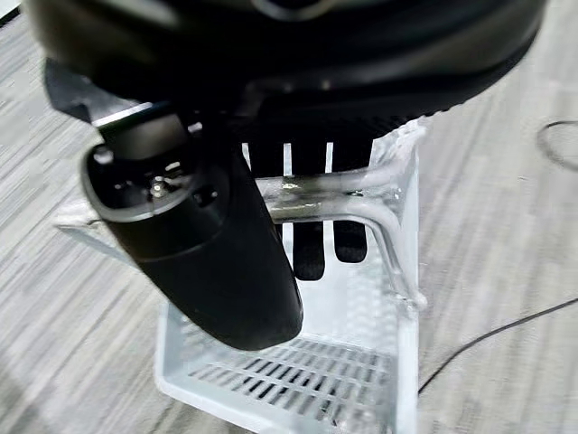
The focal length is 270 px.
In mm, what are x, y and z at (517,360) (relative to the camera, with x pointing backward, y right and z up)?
(-518, 438, -257)

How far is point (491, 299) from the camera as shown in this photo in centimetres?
57.6

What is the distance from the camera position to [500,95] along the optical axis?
845 mm

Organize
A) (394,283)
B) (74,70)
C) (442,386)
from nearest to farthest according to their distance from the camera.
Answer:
(74,70), (394,283), (442,386)

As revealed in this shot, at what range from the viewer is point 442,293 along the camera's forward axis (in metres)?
0.599

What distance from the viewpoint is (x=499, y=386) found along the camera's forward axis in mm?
504

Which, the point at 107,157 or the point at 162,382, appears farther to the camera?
the point at 162,382

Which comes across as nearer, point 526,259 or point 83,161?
point 83,161

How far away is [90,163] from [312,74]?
0.170ft

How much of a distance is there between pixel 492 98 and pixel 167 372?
109.5cm

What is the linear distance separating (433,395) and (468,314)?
18.0cm

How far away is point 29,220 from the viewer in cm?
100.9

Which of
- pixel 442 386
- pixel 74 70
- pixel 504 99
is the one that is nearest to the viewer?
pixel 74 70

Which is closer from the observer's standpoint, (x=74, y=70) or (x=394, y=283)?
(x=74, y=70)

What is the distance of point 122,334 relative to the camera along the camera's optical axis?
28.21 inches

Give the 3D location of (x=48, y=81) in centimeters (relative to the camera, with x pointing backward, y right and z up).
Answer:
(-5.3, -4.8, 2.9)

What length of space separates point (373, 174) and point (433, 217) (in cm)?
68.6

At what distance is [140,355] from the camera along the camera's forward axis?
2.225 feet

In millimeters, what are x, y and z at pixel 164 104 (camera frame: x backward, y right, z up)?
(-54, -25, 24)

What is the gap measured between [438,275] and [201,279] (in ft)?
2.190

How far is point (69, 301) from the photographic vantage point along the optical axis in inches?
31.42

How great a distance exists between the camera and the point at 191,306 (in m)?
0.073

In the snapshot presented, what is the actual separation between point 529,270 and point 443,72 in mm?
741
